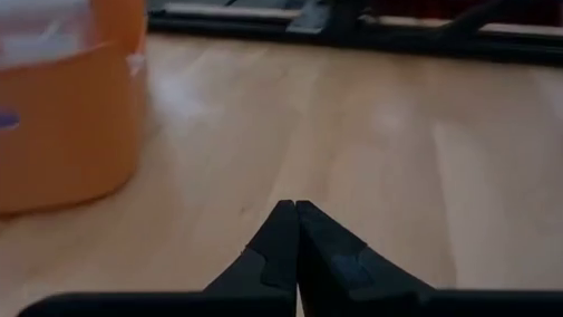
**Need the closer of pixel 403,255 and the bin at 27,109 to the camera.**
bin at 27,109

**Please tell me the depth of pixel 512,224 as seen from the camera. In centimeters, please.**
26.6

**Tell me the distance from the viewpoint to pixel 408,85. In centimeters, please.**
44.4

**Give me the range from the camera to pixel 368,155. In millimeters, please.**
330

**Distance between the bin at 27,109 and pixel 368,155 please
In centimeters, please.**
26.3

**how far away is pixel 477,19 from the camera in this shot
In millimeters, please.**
487

